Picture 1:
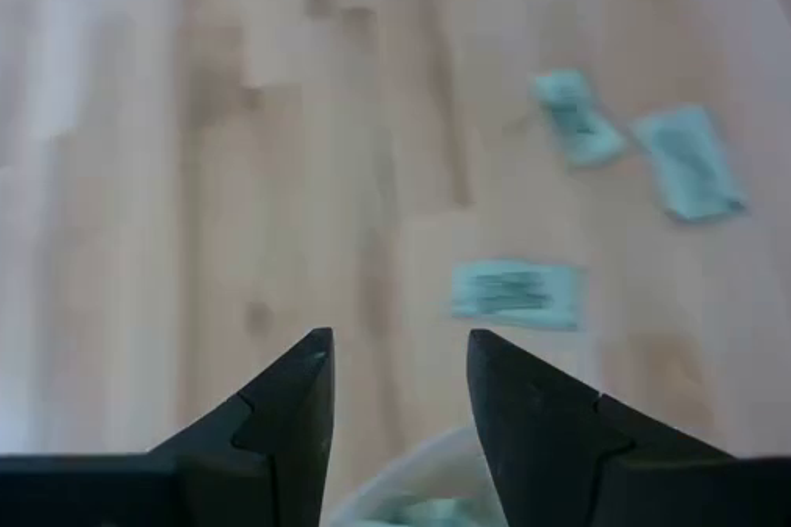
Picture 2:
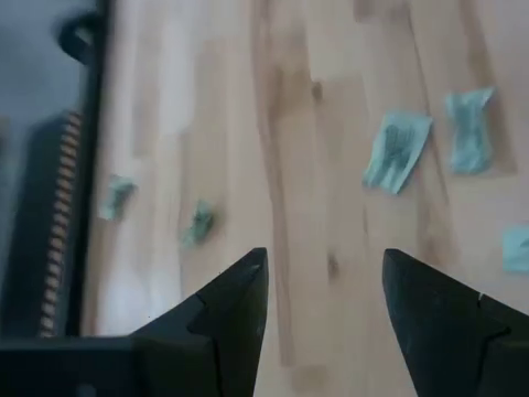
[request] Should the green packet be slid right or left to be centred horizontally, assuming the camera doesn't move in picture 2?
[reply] left
